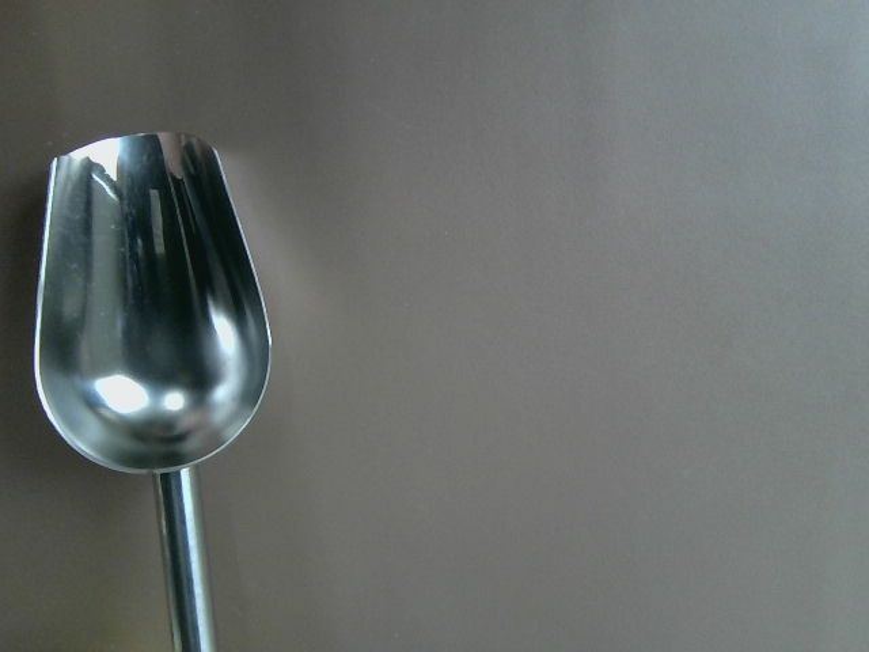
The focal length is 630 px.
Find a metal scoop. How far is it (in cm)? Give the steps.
Pixel: (155, 342)
Opposite edges: (38, 386), (261, 396)
Span in the image = √((261 - 38)² + (396 - 386)²) = 223 px
Physical span ≈ 9.0 cm
Distance from the camera = focal length · physical span / span in the image = 630 · 9.0 / 223 = 25.4 cm
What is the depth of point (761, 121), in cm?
30.7
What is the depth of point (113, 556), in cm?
31.6
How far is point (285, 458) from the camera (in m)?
0.315
